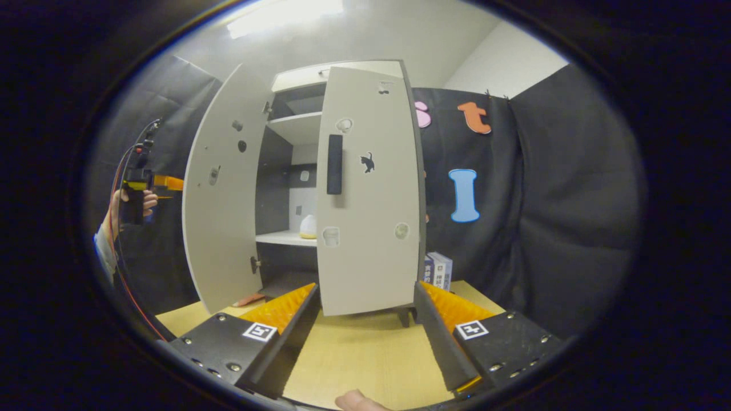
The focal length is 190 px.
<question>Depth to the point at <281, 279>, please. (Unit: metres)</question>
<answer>Approximately 0.584 m.</answer>
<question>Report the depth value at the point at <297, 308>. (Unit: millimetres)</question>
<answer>Depth: 100 mm.</answer>
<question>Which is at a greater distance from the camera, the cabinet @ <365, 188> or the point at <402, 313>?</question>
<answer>The point at <402, 313> is further away.</answer>
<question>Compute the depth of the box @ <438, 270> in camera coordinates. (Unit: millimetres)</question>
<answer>About 506 mm.</answer>
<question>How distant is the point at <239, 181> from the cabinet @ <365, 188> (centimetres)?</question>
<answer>Roughly 38.0 cm.</answer>
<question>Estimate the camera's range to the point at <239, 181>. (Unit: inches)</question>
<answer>About 17.5 in from the camera.</answer>
